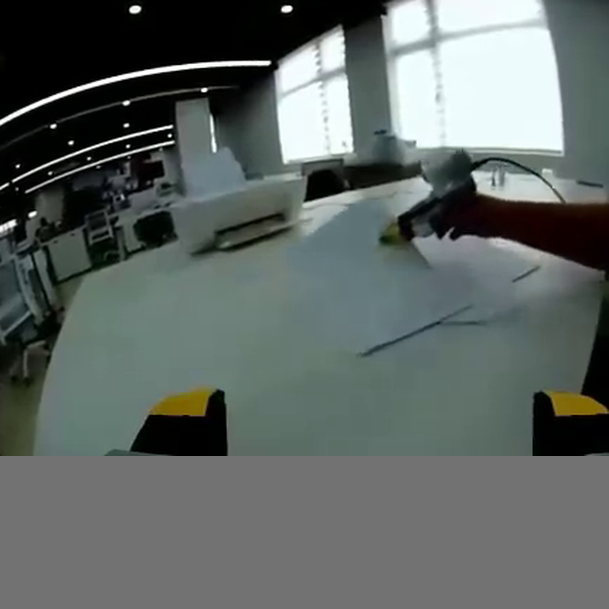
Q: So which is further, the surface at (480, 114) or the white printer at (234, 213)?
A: the surface at (480, 114)
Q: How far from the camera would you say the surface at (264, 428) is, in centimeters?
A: 22.7 cm
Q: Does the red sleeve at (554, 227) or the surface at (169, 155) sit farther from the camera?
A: the surface at (169, 155)
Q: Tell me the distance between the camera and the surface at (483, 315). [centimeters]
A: 31.6 cm
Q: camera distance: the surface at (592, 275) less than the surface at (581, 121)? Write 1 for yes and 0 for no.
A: 1
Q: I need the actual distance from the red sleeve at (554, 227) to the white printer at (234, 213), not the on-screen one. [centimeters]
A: 81.7 cm
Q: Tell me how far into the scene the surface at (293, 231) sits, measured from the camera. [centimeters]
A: 93.5 cm
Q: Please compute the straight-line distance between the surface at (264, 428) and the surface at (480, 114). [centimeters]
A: 277.2 cm
